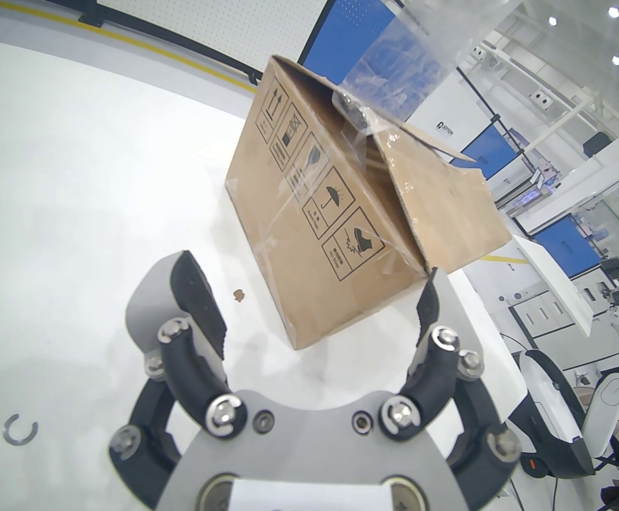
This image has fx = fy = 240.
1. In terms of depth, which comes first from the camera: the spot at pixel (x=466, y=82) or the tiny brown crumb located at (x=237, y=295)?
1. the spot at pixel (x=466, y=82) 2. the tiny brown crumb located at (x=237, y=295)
2. the tiny brown crumb located at (x=237, y=295)
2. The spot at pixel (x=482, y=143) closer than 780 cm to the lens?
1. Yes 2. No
1. Yes
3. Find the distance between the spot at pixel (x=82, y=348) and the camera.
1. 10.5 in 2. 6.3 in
2. 6.3 in
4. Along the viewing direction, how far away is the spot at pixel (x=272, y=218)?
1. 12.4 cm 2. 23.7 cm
2. 23.7 cm
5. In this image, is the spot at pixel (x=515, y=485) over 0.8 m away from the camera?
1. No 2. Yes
2. Yes
